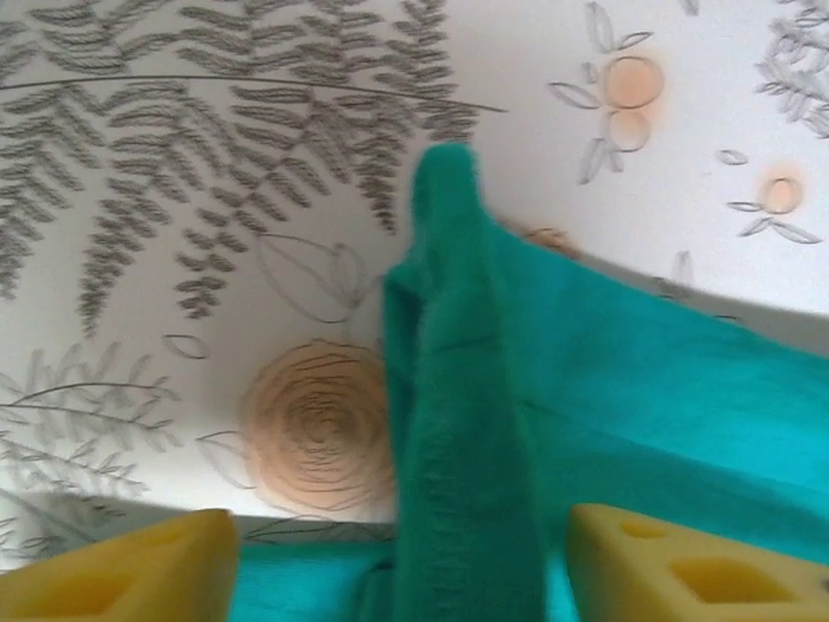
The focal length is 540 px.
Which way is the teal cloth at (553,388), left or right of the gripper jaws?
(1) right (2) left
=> 1
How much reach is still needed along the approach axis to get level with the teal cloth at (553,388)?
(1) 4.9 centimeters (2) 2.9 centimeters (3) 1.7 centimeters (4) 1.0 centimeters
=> 2
